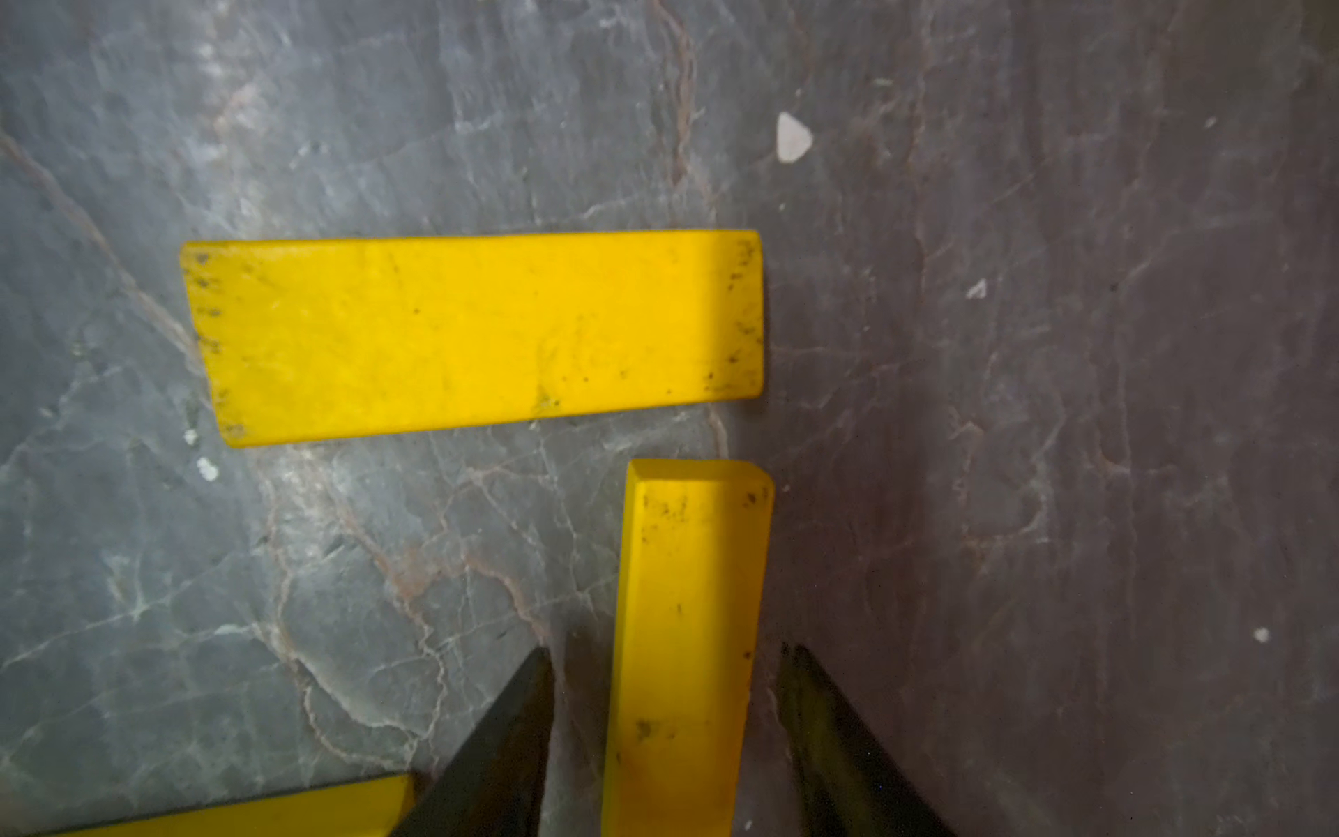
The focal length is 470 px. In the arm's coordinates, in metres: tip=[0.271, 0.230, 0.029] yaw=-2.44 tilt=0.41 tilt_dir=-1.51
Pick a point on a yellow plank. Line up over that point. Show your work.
Yellow plank: pixel (688, 615)
Going straight down, the gripper lands at: (665, 677)
Offset right in the picture ≈ 0.001 m
Offset up in the picture ≈ 0.017 m
Picture right, in the arm's axes = (cos(yaw), sin(yaw)) = (cos(-2.44), sin(-2.44)) = (-0.764, -0.645)
Picture up, in the arm's axes = (-sin(yaw), cos(yaw)) = (0.645, -0.764)
Move = offset right × picture right + offset up × picture up = 0.001 × (-0.764, -0.645) + 0.017 × (0.645, -0.764) = (0.010, -0.014) m
New position = tip + move = (0.271, 0.230) + (0.010, -0.014) = (0.281, 0.216) m
Distance to move = √(0.010² + (-0.014)²) = 0.017 m
Lined up before the move (within 0.02 m)? 0.017 < 0.02, so yes
